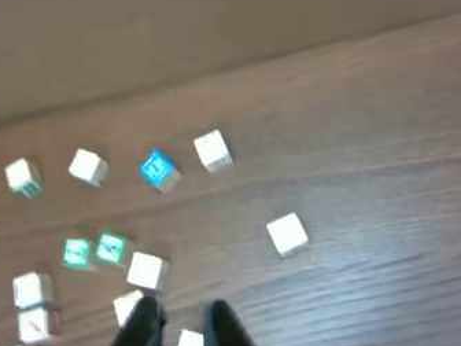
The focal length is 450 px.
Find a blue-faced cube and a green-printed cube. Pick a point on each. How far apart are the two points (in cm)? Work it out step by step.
Blue-faced cube: at (161, 173), depth ≈ 49.6 cm
Green-printed cube: at (111, 242), depth ≈ 48.1 cm
Offset across the image ≈ 9.0 cm
Depth offset = 49.6 − 48.1 = 1.5 cm
Distance = √(offset across the image² + depth offset²) = √(9.0² + 1.5²) = 9.1 cm
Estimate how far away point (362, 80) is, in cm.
49.6
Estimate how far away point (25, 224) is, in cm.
56.2
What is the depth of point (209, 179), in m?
0.509
